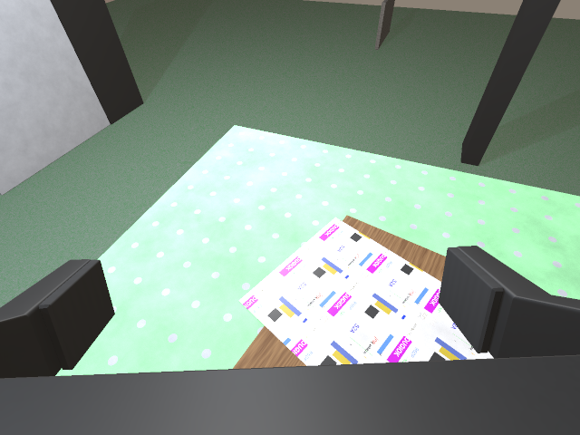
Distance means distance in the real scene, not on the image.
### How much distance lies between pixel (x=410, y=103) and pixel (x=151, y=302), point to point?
About 2.22 metres, straight-line.

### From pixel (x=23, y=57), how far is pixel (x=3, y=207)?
Estimated: 0.75 metres.

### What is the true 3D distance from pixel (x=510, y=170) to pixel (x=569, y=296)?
About 1.51 metres, straight-line.

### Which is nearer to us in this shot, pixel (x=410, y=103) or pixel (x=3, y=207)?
The closer one is pixel (x=3, y=207).

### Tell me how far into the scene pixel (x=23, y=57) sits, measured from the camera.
The camera is 1.56 metres from pixel (x=23, y=57).

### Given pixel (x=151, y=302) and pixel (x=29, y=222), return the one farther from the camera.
Farther: pixel (x=29, y=222)

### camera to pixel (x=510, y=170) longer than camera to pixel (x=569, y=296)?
Yes.

